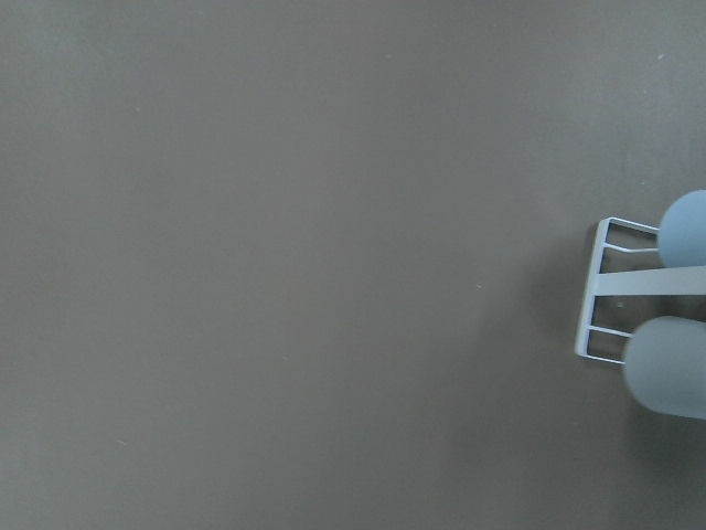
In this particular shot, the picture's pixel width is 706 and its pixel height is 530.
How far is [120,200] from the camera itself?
1.472ft

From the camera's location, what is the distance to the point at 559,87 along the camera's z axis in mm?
497

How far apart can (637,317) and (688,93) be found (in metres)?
0.232

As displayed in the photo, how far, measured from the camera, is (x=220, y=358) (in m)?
0.446

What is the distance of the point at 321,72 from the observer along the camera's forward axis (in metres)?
0.475

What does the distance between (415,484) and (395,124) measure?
32.6 centimetres

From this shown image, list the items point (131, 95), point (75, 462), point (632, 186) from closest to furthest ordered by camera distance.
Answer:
point (75, 462) < point (131, 95) < point (632, 186)

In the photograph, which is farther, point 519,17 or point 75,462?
point 519,17

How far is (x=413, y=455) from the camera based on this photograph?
1.493 ft

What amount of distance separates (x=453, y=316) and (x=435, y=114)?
19.0 cm

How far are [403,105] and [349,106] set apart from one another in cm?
5.1

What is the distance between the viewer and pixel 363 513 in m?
0.447

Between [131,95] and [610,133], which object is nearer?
[131,95]

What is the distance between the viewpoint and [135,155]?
45.3 cm

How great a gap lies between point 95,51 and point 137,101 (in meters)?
0.059

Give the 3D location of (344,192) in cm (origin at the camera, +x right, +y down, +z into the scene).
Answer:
(-0.8, -6.9, 46.8)

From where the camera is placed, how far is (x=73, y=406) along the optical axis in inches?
16.96

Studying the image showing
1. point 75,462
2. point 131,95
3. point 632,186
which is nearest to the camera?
point 75,462

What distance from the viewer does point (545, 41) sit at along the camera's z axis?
0.499 metres

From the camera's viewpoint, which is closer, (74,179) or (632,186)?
(74,179)

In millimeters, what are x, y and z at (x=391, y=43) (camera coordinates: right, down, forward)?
(35, -212, 484)

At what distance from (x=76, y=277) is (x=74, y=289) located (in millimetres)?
11

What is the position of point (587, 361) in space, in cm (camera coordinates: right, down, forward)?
(21.8, 8.7, 47.8)
